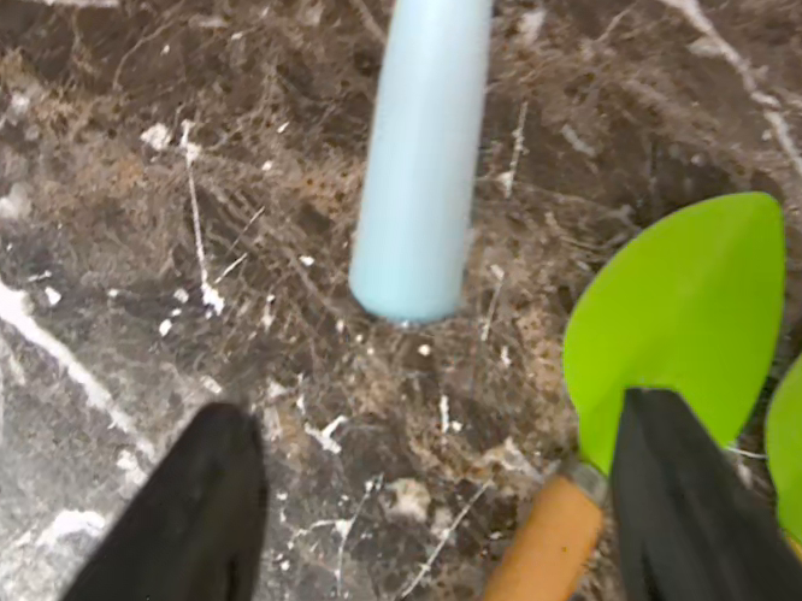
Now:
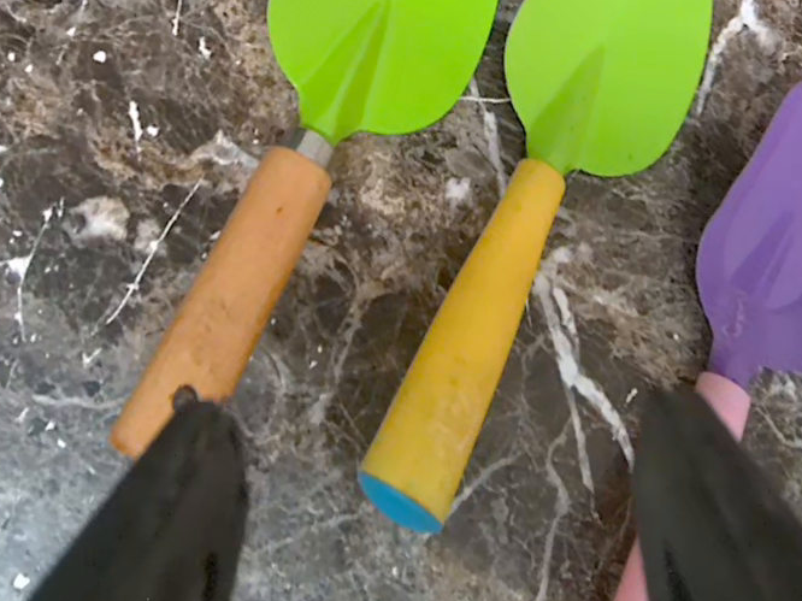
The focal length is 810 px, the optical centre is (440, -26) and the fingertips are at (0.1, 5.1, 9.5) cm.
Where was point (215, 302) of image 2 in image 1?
out of view
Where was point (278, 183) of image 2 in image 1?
[563, 520]
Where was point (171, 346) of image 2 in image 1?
out of view
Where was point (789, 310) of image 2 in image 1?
out of view
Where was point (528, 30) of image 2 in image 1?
[794, 399]
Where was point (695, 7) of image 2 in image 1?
out of view
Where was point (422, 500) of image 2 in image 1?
out of view
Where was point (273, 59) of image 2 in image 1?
[561, 377]
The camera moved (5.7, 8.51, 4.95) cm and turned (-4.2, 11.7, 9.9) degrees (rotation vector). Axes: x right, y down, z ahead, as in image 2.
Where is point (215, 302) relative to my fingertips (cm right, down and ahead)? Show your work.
Same point in image 1: out of view, so can't triangulate
Depth ≈ 21.1 cm
Right of the camera ≈ -5.9 cm
Down from the camera ≈ 8.0 cm
Offset = (right, down, depth) - fingertips = (-5.9, 8.0, 21.1) - (0.1, 5.1, 9.5) = (-6.0, 2.9, 11.6) cm
Is that point where the fingertips would close? no
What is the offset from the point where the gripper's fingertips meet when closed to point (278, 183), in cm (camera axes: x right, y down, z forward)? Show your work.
Same point in image 1: (563, 520)
Lens distortion: small, but non-square pixels can throw off triangulation
Depth ≈ 23.1 cm
Right of the camera ≈ -4.6 cm
Down from the camera ≈ 5.6 cm
Offset = (right, down, depth) - fingertips = (-4.6, 5.6, 23.1) - (0.1, 5.1, 9.5) = (-4.7, 0.5, 13.6) cm
Is that point where the fingertips would close? no
